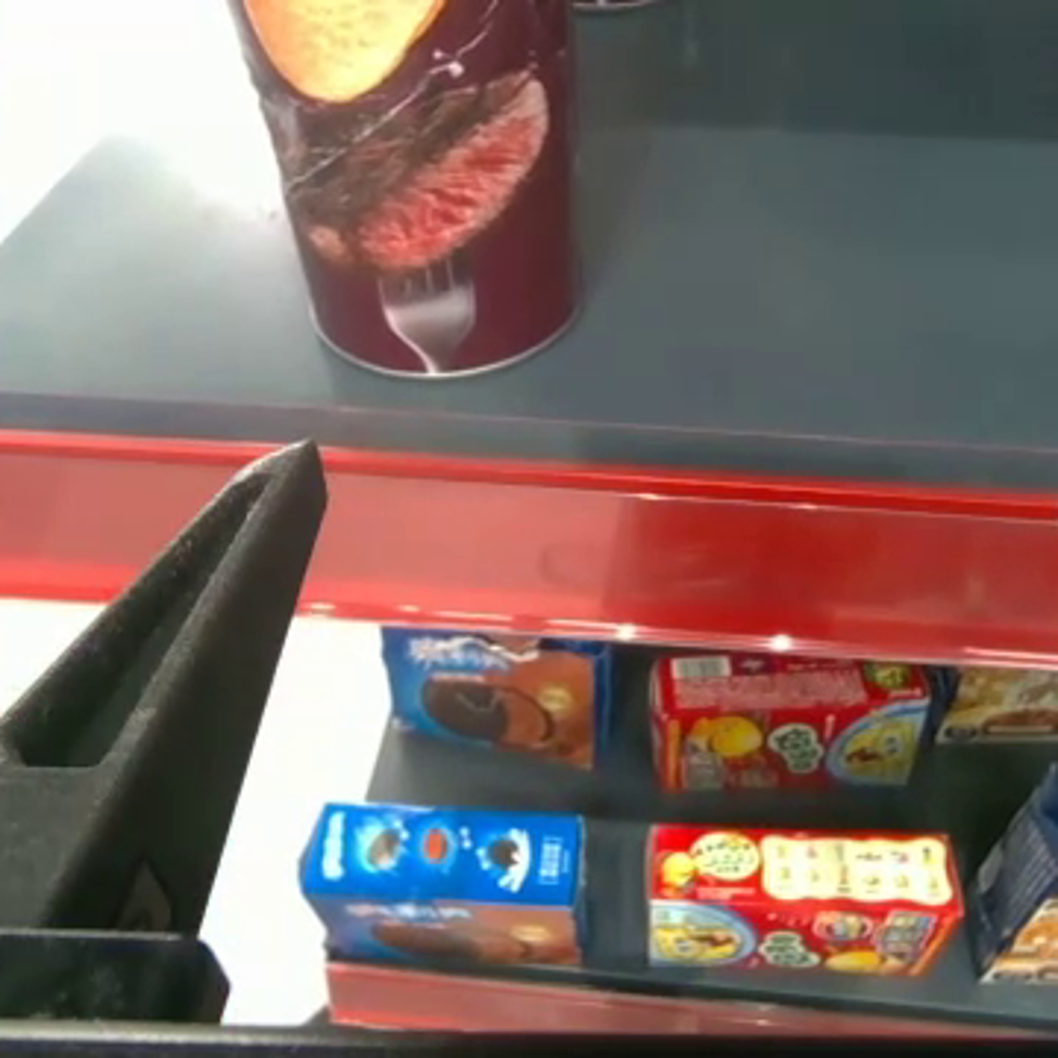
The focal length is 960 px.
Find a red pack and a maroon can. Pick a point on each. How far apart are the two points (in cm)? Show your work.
Red pack: pixel (765, 718), depth ≈ 56.1 cm
Maroon can: pixel (412, 86), depth ≈ 17.8 cm
Offset in the image plane ≈ 22.6 cm
Depth offset = 56.1 − 17.8 = 38.3 cm
Straight-line distance = √(offset in the image plane² + depth offset²) = √(22.6² + 38.3²) = 44.5 cm
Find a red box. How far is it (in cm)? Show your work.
Position in the image: (771, 897)
Edges: (650, 896), (958, 905)
Apparent size = √((958 − 650)² + (905 − 896)²) = 308 px
Real size ≈ 15.5 cm
Distance from the camera = focal length × real size ÷ apparent size = 960 × 15.5 ÷ 308 = 48.3 cm
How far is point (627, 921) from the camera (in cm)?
53.5
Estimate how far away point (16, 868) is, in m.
0.068
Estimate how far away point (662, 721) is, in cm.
57.0
